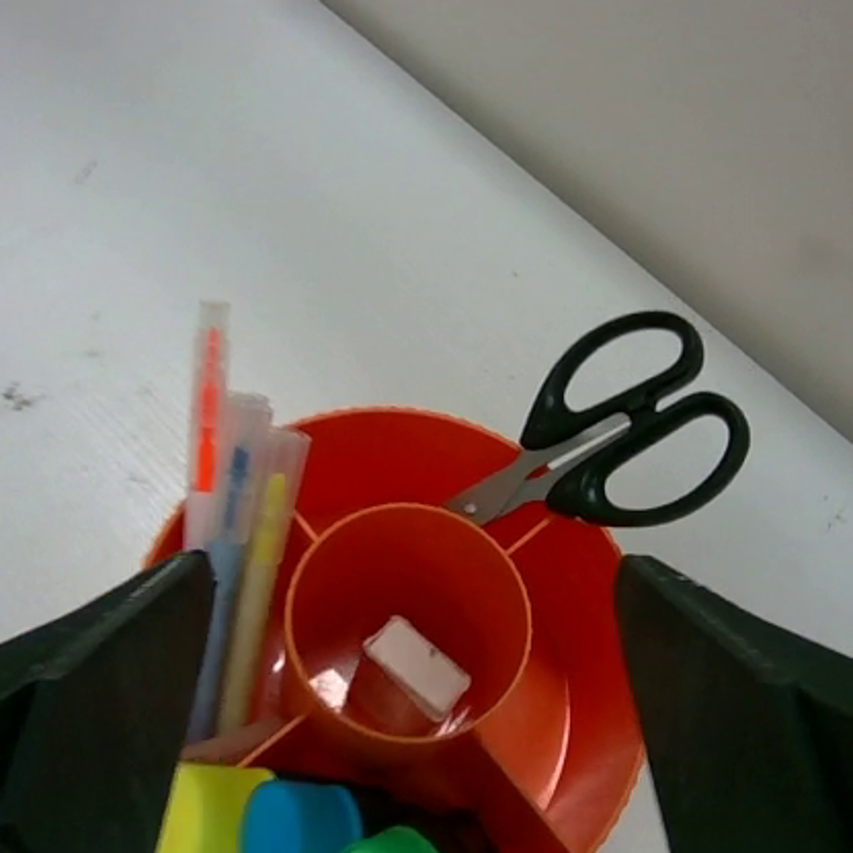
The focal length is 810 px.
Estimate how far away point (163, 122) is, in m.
0.426
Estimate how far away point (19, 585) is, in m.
0.306
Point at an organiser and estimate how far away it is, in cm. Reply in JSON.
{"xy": [542, 747], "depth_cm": 28.1}
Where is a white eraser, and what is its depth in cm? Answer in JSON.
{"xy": [400, 651], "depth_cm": 23.8}
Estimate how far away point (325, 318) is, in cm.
38.4
